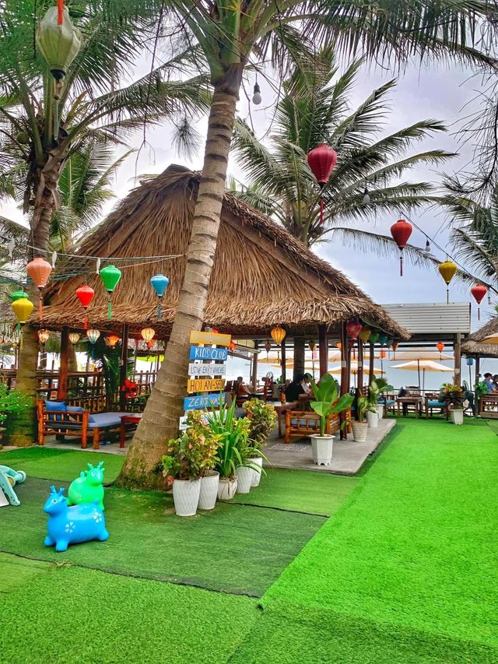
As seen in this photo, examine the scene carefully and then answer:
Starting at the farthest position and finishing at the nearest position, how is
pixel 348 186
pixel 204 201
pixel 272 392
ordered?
1. pixel 272 392
2. pixel 348 186
3. pixel 204 201

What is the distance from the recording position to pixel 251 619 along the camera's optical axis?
2.77 metres

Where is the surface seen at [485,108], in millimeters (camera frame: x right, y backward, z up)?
(1385, -2816, 1310)

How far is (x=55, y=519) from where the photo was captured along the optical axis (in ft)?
12.5

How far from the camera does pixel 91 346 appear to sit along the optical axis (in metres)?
13.8

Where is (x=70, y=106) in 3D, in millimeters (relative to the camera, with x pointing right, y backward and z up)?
(-3573, -9609, 4515)

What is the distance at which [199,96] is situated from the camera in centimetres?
945

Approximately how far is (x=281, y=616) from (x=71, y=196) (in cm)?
1466

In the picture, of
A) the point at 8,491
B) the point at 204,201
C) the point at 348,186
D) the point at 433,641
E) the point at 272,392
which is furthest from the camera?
the point at 272,392

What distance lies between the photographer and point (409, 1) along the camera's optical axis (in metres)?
4.12

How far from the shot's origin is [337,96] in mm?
11492

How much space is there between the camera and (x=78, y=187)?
1528 centimetres

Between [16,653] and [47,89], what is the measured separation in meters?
8.18

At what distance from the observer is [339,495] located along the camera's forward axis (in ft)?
18.3

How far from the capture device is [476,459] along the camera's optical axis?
803 cm

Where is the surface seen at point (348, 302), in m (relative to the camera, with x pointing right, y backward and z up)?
(1.72, -8.25, 0.51)

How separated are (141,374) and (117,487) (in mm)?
11704

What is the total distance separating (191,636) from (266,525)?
76.3 inches

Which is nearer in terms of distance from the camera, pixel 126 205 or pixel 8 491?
pixel 8 491

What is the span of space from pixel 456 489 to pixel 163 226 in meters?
7.15

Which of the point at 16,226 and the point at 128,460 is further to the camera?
the point at 16,226

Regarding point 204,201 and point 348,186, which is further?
point 348,186

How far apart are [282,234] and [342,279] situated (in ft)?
4.57
